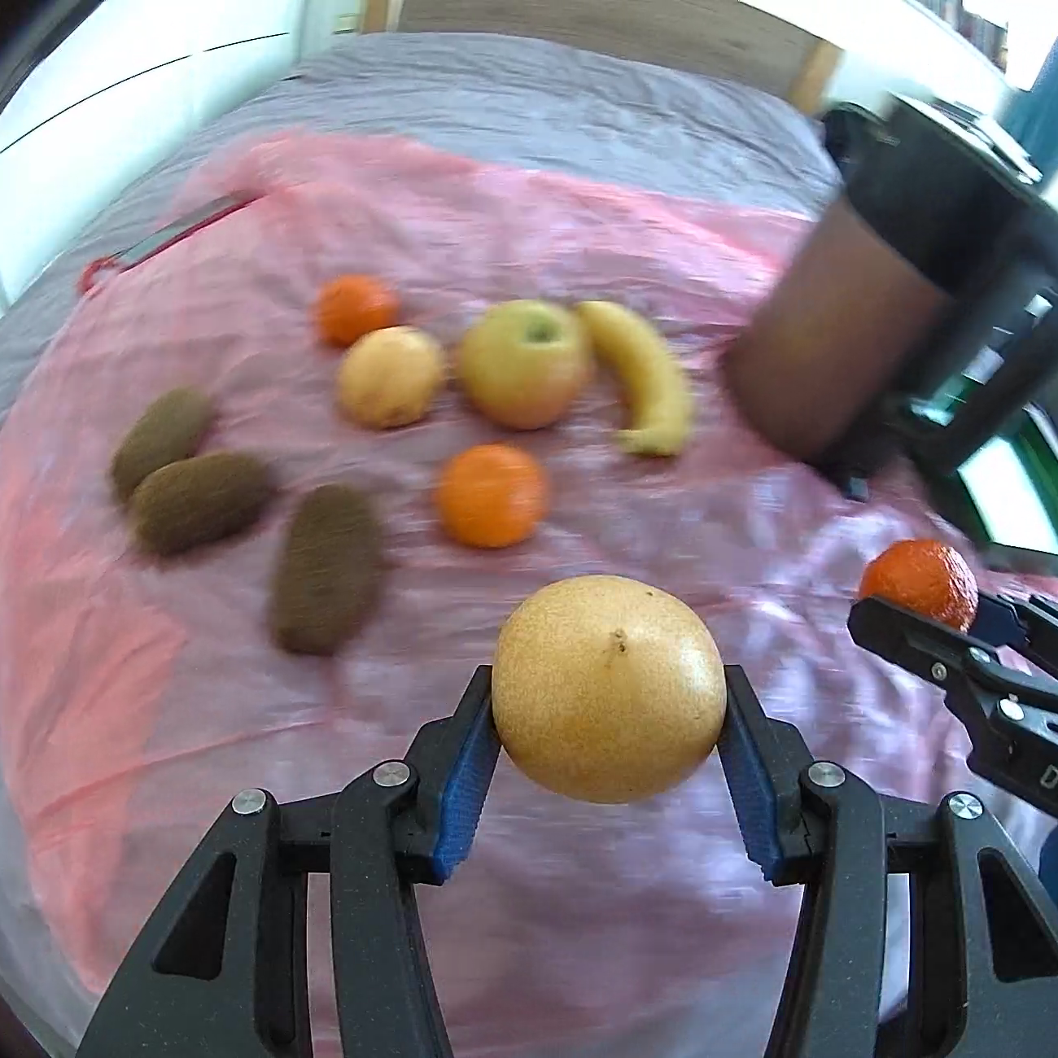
Q1. How far are the banana seen at column 627, row 343 and the apple seen at column 522, row 358 from each other (meters)? Roughly is fine.
A1. 0.08 m

Q2. would the yellowish fruit seen at column 609, row 677 be more than 0.02 m across
A2. yep

Q3. Is it the apple seen at column 522, row 358 or the banana seen at column 627, row 343 that's closer to the camera?
A3. the apple

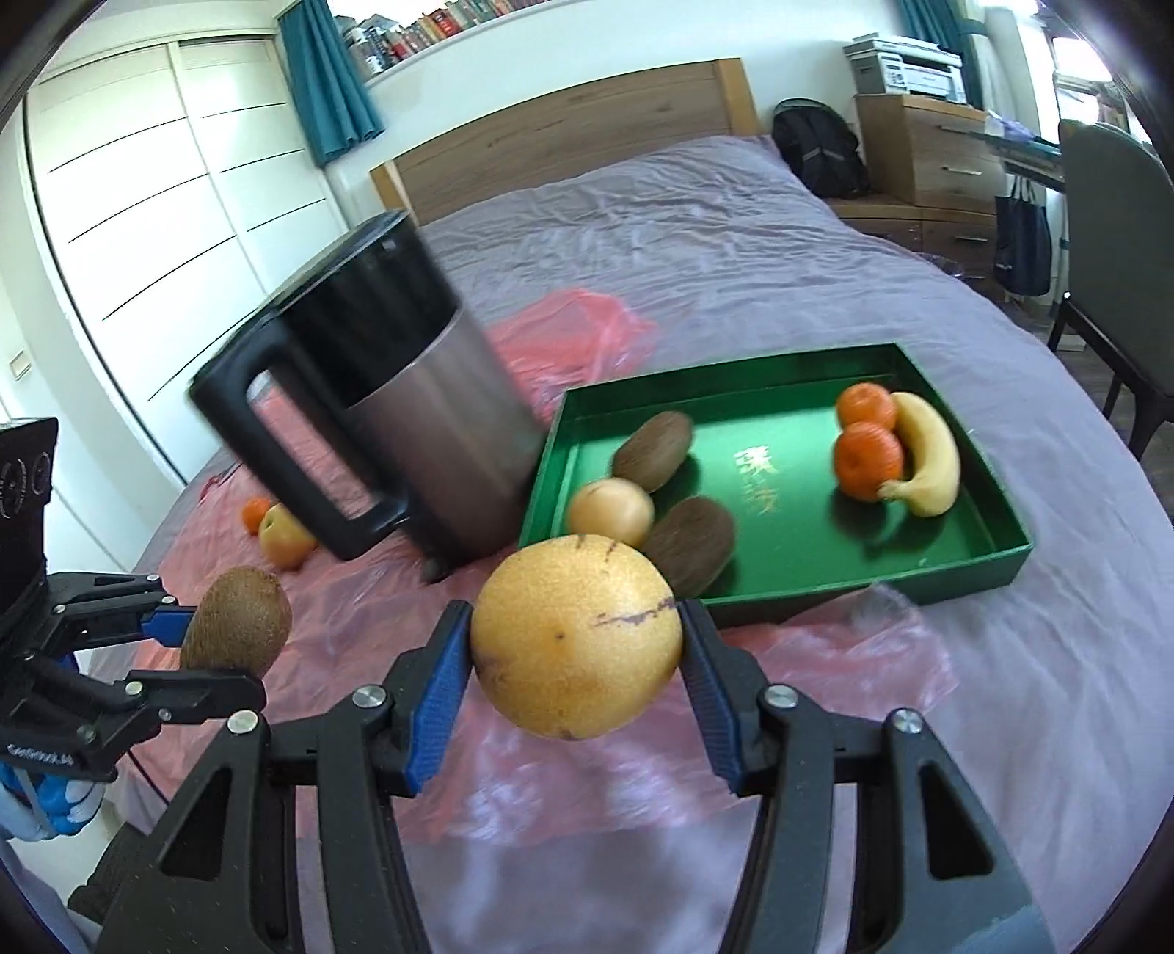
Q4. How far are the yellow apple seen at column 287, row 541 and the pink plastic sheet seen at column 862, row 654 from each other (meters)? Roughly is fine.
A4. 0.46 m

Q5. Is it the yellow apple seen at column 287, row 541 or the green tray seen at column 764, row 415 that's closer to the camera?
A5. the green tray

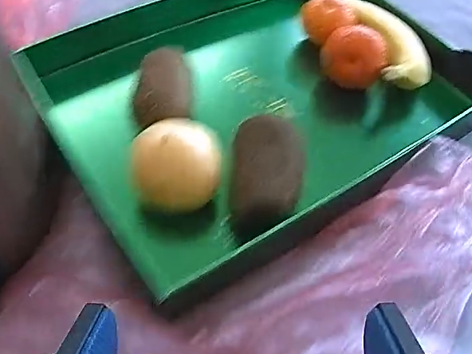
Q6. How far are the yellowish fruit seen at column 174, row 154 and the kiwi seen at column 164, row 85 from each other (meters)? Roughly is fine.
A6. 0.06 m

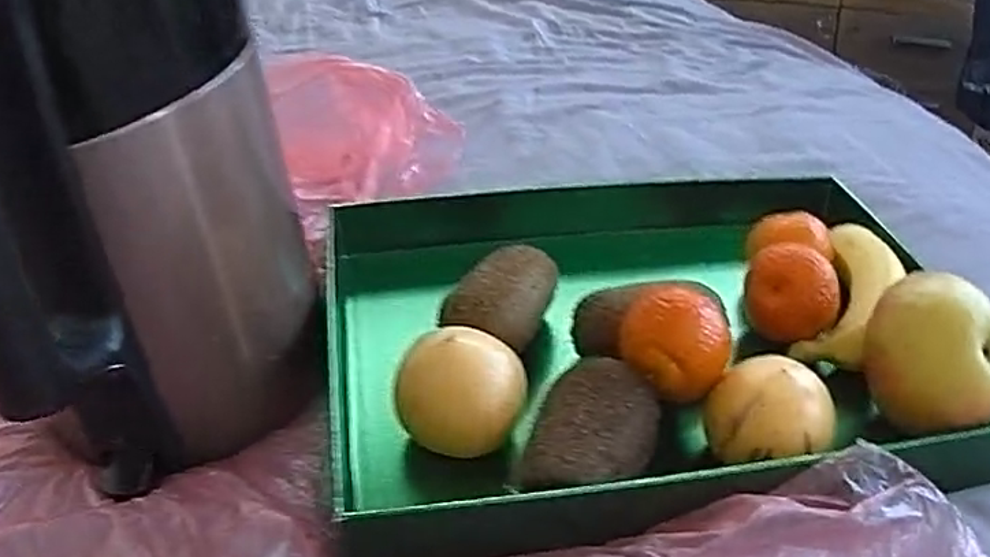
Q7. How far are the banana seen at column 866, row 264 and the yellow apple seen at column 934, row 345 from each other (meters)? Roughly is fine.
A7. 0.09 m

